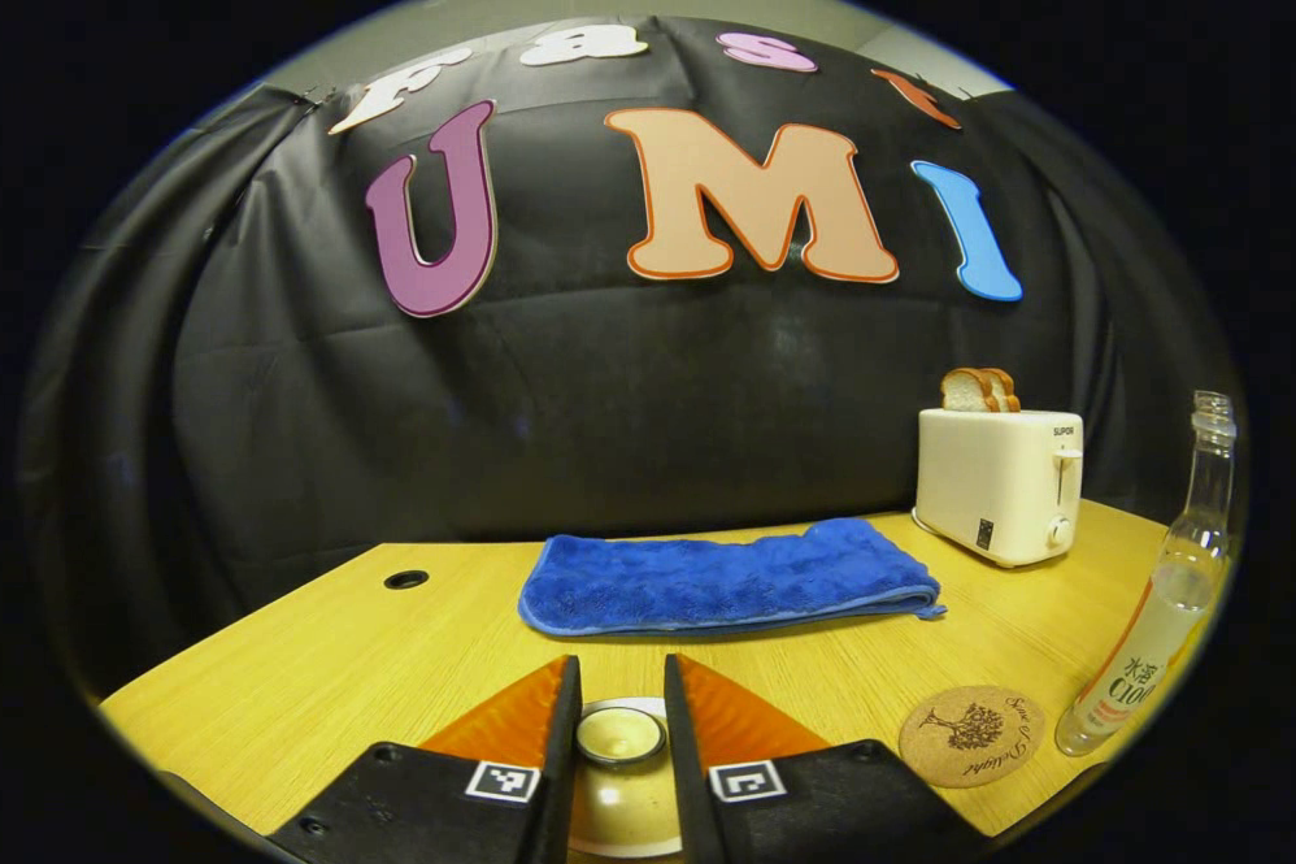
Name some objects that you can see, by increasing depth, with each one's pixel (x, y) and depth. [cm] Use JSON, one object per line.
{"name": "blue towel", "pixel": [835, 568], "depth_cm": 29.1}
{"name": "bread slice", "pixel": [962, 389], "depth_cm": 34.0}
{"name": "colorful letter", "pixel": [686, 160], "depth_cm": 35.0}
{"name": "colorful letter", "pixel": [420, 287], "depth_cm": 41.9}

